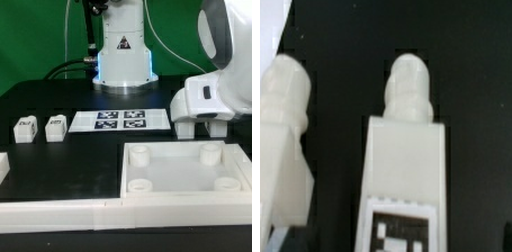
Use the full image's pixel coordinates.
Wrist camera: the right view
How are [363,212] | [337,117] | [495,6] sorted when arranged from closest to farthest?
[363,212]
[337,117]
[495,6]

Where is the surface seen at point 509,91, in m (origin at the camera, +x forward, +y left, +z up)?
(0.126, -0.073, 0.011)

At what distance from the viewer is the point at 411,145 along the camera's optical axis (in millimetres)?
87

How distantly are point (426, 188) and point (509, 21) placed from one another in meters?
0.106

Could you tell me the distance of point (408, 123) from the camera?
9.1 cm

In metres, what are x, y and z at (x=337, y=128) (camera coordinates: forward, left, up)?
(0.125, 0.027, -0.001)

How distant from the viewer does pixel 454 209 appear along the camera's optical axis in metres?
0.106

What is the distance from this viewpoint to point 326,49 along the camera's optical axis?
0.475ft

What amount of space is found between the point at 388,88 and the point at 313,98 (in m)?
0.050

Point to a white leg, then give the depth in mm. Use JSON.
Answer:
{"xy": [403, 180], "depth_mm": 82}

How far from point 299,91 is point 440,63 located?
0.266ft

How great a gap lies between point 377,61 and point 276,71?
5.7 centimetres

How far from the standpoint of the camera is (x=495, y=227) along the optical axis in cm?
10.2

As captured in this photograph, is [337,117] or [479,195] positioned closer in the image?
[479,195]

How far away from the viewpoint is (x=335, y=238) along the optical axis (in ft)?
0.347

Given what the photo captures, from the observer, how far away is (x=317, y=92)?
0.439ft

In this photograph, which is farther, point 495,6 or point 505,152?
point 495,6

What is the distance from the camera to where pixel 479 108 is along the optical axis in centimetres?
12.3
